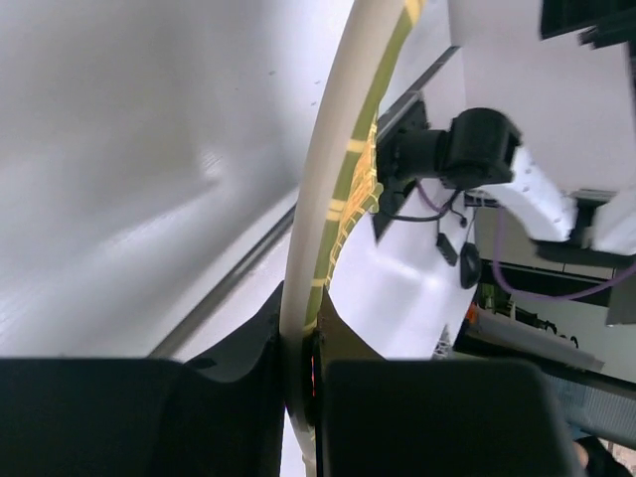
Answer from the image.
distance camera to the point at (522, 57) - 629mm
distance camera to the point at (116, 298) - 249mm
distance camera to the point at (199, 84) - 275mm
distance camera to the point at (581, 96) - 619mm
